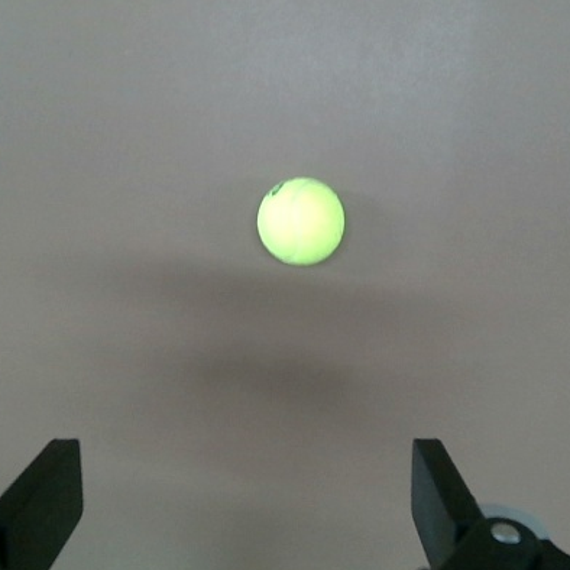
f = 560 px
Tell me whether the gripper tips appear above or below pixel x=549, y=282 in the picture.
Below.

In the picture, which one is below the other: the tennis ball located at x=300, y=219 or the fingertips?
The fingertips.

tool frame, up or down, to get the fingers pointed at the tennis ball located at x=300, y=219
Up.

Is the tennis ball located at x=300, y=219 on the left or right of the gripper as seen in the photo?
Right.

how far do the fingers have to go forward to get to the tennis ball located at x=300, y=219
~24.2 centimeters.

